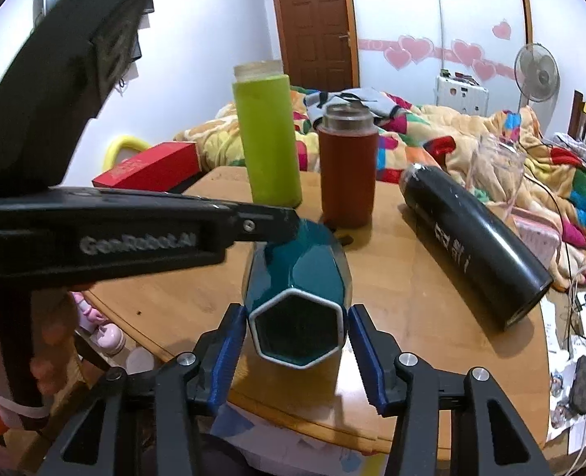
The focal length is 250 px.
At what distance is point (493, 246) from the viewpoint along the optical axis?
16.1 centimetres

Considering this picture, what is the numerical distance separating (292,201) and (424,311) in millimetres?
197

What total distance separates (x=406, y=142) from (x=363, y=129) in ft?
1.41

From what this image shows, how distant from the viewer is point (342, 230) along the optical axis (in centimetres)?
27.8

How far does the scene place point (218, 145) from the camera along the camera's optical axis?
633mm

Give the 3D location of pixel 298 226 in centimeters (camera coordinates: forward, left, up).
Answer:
(14.3, -0.3, 0.6)

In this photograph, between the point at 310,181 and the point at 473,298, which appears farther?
the point at 310,181

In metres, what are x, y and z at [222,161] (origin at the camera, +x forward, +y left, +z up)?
(0.635, 0.187, 0.204)

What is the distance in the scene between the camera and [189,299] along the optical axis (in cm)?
22.3

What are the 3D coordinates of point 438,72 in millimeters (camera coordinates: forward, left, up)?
(1471, -1154, 1346)

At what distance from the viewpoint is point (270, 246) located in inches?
5.29

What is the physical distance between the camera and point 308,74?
7.967 ft

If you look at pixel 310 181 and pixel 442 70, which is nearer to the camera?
pixel 310 181

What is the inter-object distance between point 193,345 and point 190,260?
142 millimetres

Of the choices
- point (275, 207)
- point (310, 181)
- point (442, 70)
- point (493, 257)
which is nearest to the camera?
point (275, 207)

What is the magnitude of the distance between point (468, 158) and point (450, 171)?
0.06 metres

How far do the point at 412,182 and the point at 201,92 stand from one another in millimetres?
1872

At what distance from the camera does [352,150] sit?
0.22 m

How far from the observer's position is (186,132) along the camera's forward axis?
2.269 feet

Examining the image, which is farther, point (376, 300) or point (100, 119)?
point (100, 119)

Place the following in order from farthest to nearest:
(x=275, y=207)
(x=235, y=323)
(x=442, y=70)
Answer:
(x=442, y=70), (x=275, y=207), (x=235, y=323)

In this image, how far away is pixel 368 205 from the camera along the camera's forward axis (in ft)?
0.87

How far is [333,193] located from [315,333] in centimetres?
17.6
